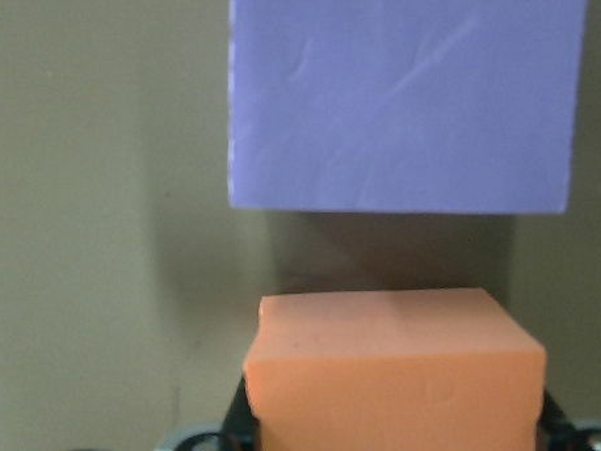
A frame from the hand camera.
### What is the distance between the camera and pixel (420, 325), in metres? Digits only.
0.14

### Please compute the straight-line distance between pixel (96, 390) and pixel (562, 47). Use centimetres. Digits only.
15

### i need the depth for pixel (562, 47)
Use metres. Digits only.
0.10

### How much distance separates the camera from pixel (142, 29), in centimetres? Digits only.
17

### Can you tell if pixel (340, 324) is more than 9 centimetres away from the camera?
yes

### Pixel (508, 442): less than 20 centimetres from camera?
yes

